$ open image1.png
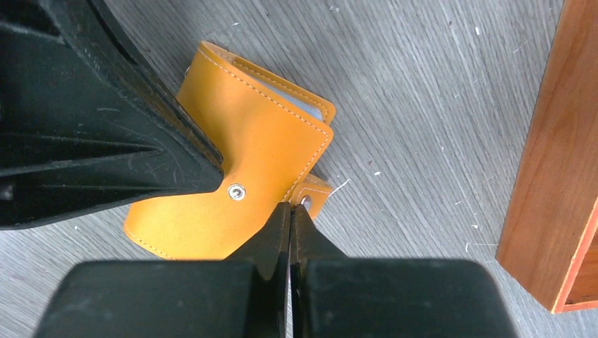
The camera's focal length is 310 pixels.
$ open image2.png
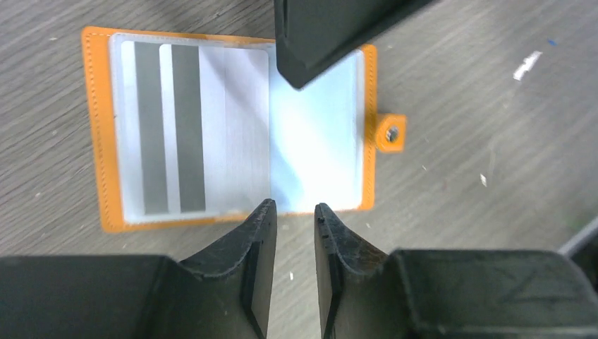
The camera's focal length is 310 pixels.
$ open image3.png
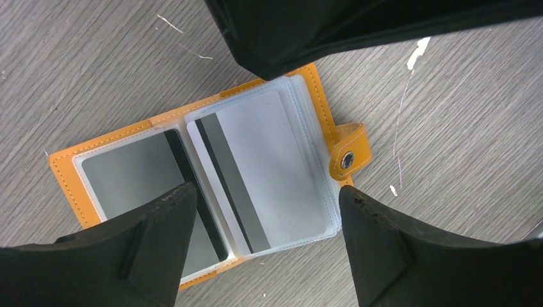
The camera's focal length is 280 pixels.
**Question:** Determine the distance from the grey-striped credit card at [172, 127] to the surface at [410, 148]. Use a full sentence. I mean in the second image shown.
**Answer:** As the crow flies, the grey-striped credit card at [172, 127] to the surface at [410, 148] is 15.1cm.

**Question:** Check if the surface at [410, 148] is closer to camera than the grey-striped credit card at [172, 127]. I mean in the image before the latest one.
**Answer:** No.

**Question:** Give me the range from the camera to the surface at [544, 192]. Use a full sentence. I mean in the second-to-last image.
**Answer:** Measured from the camera, the surface at [544, 192] is 24.5cm away.

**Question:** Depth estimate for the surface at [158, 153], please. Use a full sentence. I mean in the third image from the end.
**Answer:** Seen from the camera, the surface at [158, 153] lies at a depth of 10.9cm.

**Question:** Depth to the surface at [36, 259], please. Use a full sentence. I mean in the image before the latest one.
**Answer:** The surface at [36, 259] lies at roughly 3.4cm from the camera.

